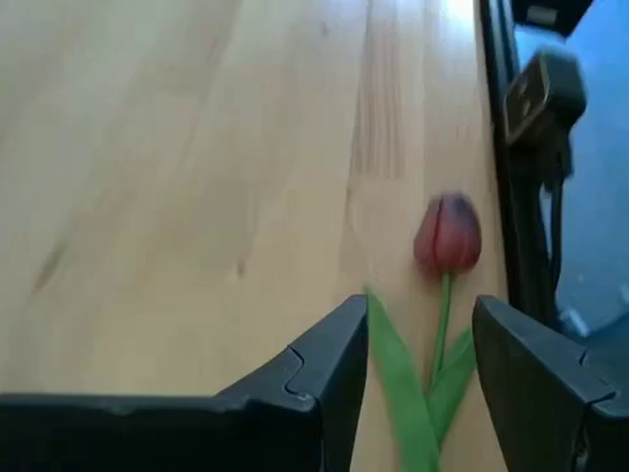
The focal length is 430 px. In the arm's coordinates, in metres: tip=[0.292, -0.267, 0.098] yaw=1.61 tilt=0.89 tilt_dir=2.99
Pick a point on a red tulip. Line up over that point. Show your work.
Red tulip: at (448, 237)
Spot straight below the gripper: (341, 391)
Offset right in the picture: about 0.051 m
Offset up in the picture: about 0.075 m
Picture right, in the arm's axes = (cos(yaw), sin(yaw)) = (cos(1.61), sin(1.61)) = (-0.039, 0.999)
Picture up, in the arm's axes = (-sin(yaw), cos(yaw)) = (-0.999, -0.039)
Move = offset right * picture right + offset up * picture up = 0.051 * (-0.039, 0.999) + 0.075 * (-0.999, -0.039) = (-0.077, 0.048) m
Target = tip + move = (0.292, -0.267) + (-0.077, 0.048) = (0.215, -0.219) m
Distance to move = sqrt((-0.077)^2 + 0.048^2) = 0.091 m
Lined up already (within 0.02 m)? 0.091 >= 0.02, so no
